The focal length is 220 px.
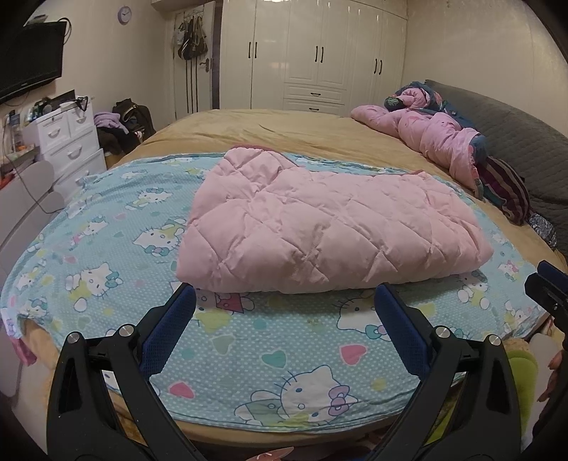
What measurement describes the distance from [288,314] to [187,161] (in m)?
0.601

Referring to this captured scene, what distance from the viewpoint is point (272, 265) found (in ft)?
0.818

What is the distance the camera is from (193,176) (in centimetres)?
54.0

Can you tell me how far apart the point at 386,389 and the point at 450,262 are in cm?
22.0

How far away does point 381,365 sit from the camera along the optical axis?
0.697 ft

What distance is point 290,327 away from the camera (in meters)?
0.256

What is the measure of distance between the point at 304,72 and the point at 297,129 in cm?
170.2

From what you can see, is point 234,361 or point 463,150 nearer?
point 234,361

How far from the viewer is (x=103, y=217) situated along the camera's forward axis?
0.387 metres

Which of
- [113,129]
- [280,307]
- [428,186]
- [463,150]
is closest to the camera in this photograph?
[280,307]

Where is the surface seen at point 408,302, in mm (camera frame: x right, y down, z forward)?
(195, 120, 288)

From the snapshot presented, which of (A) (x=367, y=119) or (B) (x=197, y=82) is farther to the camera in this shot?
(B) (x=197, y=82)

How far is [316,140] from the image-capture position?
922mm

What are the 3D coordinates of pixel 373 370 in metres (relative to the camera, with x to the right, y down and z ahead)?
(0.109, 0.176, 0.208)

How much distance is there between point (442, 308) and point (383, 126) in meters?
1.440

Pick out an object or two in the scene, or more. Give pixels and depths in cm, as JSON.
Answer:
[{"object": "bed", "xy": [320, 134], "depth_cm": 104.8}, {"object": "folded pink quilted coat", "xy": [320, 227], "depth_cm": 27.3}, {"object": "cartoon-cat sheet", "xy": [107, 248], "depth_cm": 32.0}]

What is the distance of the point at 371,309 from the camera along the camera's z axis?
281 millimetres

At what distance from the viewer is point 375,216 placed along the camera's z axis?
30.1cm
